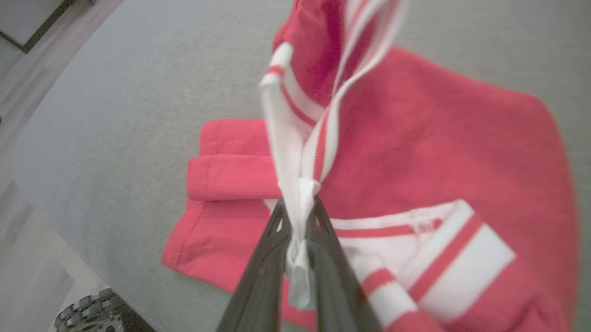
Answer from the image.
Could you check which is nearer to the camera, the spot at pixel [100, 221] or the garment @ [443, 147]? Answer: The closer one is the garment @ [443, 147].
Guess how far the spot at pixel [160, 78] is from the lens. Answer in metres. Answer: 0.283m or so.
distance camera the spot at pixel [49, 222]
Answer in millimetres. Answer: Maybe 289mm.
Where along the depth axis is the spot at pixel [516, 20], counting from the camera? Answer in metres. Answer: The spot at pixel [516, 20] sits about 0.178m away.
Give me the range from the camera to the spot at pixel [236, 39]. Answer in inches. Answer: The spot at pixel [236, 39] sits about 10.4in away.
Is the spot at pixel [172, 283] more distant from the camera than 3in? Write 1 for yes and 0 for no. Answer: 1
